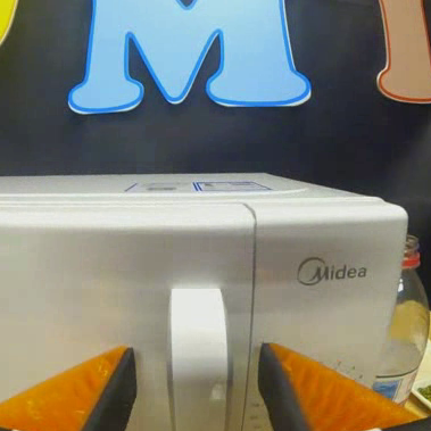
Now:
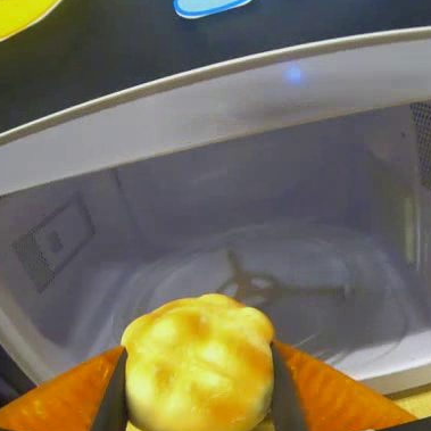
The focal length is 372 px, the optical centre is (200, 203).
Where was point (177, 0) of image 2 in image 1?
[73, 92]
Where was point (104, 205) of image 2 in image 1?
out of view
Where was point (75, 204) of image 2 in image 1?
out of view
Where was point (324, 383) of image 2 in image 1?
on the gripper
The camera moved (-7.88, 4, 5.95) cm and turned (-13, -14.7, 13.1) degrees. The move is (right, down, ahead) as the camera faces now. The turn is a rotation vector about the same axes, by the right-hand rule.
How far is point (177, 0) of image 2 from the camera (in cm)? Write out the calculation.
Match in image 1: (73, 92)
Lens distortion: too large to triangulate
Depth ~ 41.5 cm
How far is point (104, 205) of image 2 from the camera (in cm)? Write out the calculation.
Match in image 1: out of view, so can't triangulate
Depth ~ 37.8 cm
